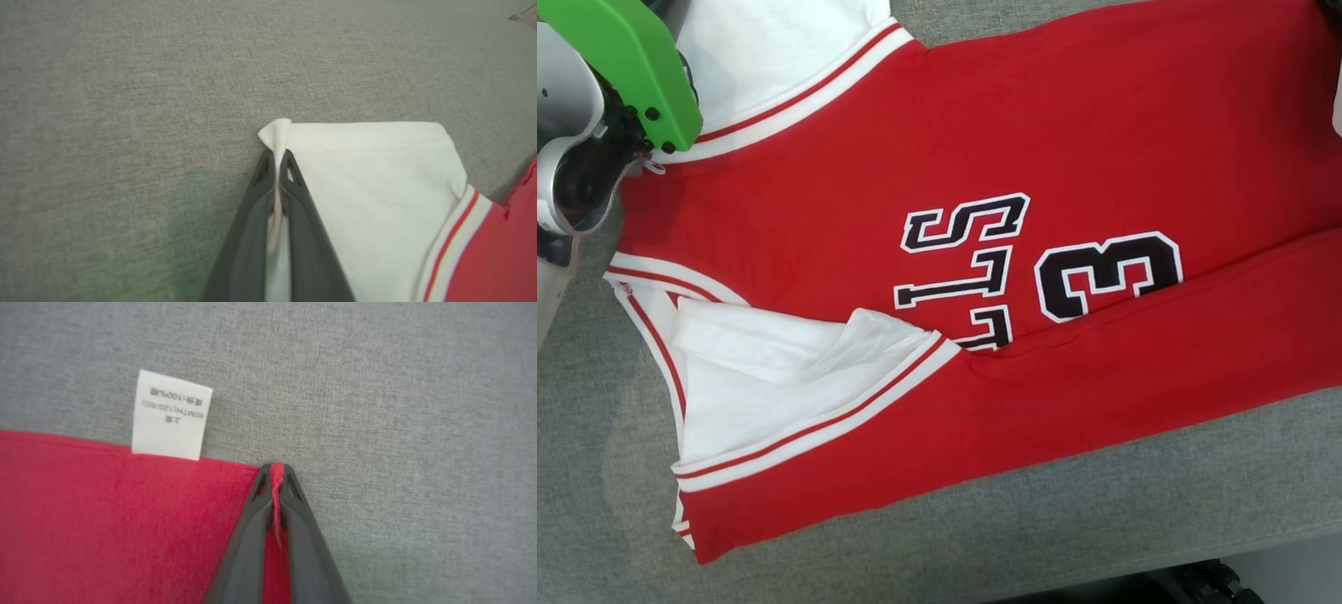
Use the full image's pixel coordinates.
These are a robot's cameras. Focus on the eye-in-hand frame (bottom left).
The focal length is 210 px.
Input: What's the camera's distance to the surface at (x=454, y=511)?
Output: about 10.0 cm
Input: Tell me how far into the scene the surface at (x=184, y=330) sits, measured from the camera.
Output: about 9.5 cm
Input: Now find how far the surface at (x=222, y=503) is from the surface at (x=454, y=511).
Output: about 11.3 cm
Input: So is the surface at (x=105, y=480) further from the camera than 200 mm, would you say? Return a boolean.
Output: false
